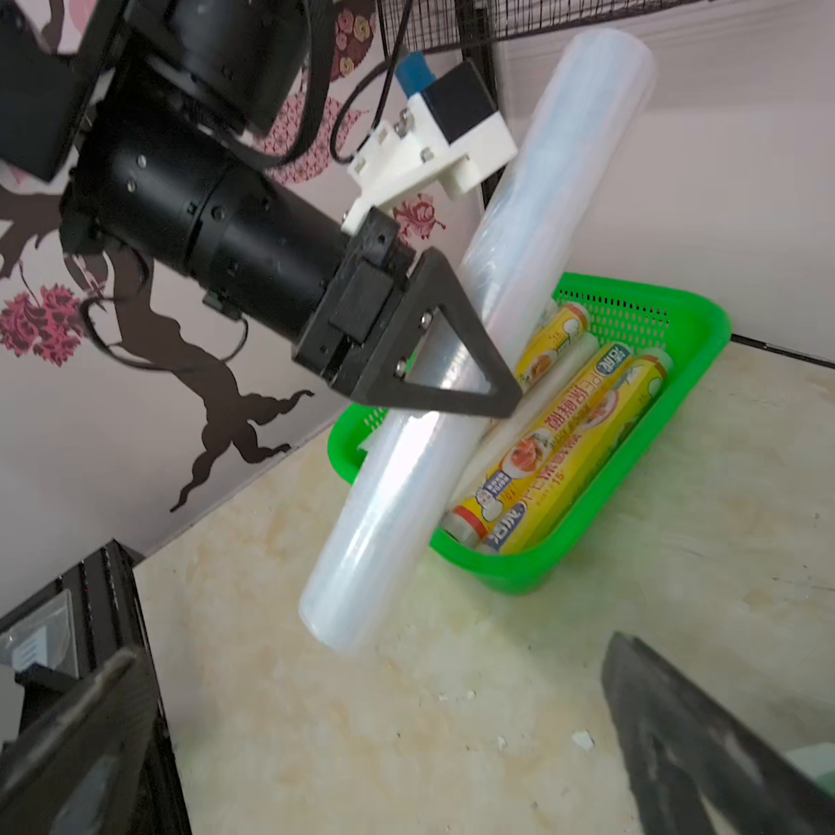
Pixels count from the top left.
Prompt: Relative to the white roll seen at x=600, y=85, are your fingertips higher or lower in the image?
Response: Lower.

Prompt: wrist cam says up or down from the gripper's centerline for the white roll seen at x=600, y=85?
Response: up

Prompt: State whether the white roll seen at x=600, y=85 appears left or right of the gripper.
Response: right

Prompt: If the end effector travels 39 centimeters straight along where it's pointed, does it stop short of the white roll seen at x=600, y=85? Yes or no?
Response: No.

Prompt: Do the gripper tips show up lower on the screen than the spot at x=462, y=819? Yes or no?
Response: No.

